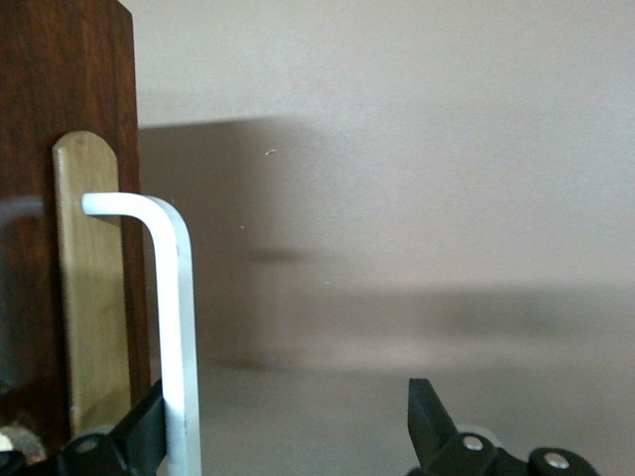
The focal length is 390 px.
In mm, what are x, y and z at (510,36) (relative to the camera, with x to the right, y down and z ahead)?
(118, -128, 236)

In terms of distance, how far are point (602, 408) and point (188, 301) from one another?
0.871ft

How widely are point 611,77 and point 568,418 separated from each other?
0.703 feet

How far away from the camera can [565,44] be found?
23.2 cm

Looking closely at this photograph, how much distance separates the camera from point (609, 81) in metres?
0.230

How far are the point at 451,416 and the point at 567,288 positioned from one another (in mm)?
113

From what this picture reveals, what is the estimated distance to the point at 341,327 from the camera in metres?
0.265

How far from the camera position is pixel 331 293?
265 mm

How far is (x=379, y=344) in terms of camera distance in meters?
0.262

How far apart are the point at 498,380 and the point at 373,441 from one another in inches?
3.75

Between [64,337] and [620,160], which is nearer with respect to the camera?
[64,337]

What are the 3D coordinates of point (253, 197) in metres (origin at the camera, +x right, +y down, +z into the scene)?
(-0.047, -0.031, 0.268)

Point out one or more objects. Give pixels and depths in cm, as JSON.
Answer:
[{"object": "handle", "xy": [179, 327], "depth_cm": 12.4}]

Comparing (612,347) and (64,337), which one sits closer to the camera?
(64,337)

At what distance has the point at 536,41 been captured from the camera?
234mm

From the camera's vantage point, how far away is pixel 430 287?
254 millimetres

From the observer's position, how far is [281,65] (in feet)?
0.850

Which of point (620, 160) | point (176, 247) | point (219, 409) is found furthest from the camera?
point (219, 409)
